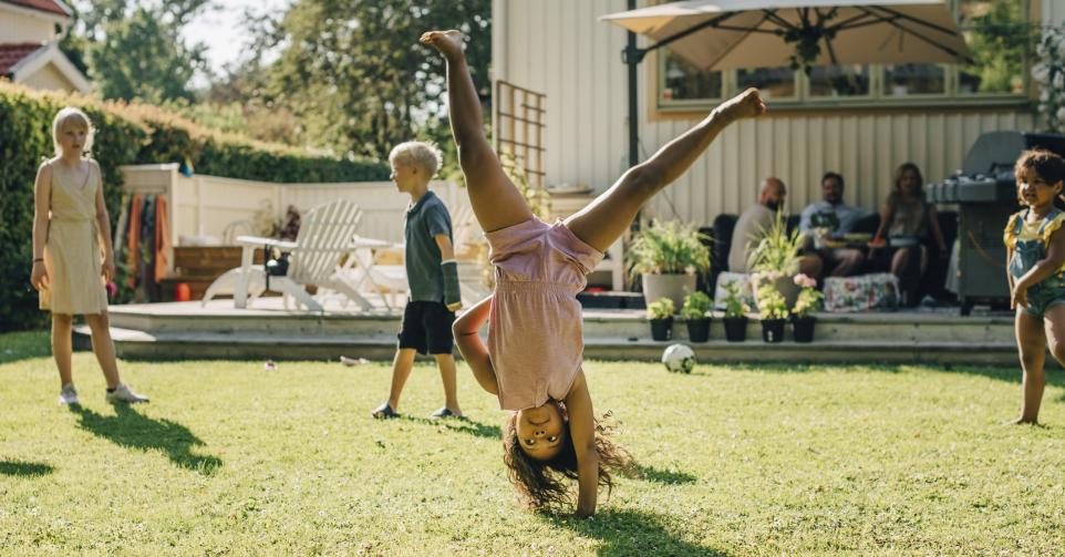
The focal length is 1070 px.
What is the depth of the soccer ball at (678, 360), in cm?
717.2
